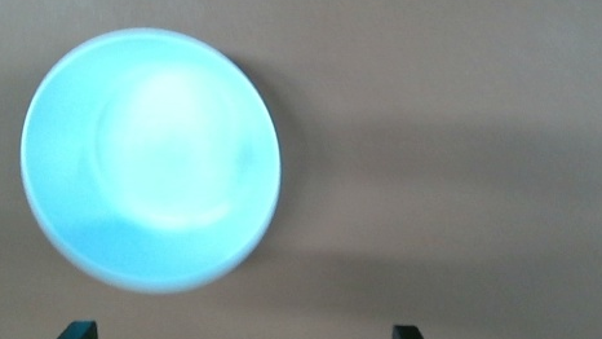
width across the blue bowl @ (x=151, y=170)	11.7cm
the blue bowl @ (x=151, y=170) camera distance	27.0cm
